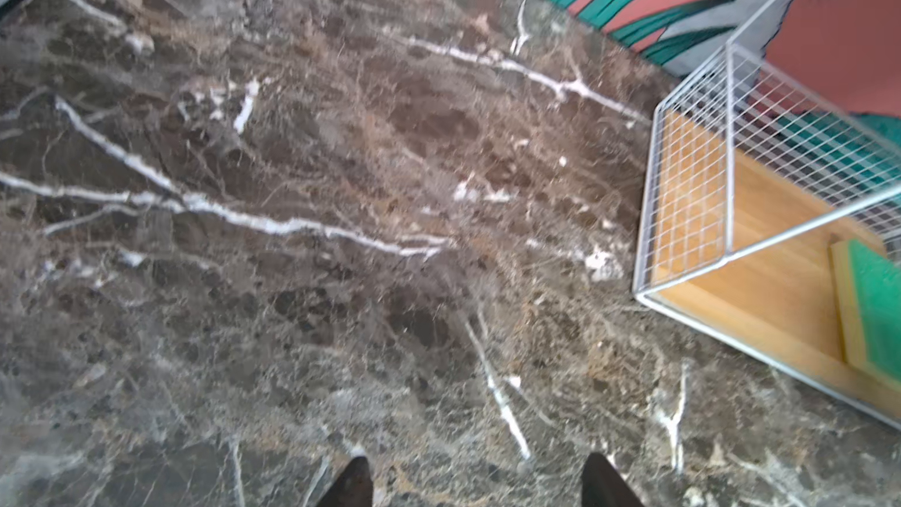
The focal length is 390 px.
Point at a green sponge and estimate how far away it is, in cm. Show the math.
Pixel: (882, 334)
Edges: (863, 244), (891, 386)
Size in pixels = sqrt((891 - 863)^2 + (386 - 244)^2) = 145 px
True size ≈ 12.3 cm
Distance = focal length * true size / size in pixels = 390 * 12.3 / 145 = 33.1 cm
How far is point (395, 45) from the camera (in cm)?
31.3
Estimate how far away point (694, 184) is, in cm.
35.2
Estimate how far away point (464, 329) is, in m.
0.252
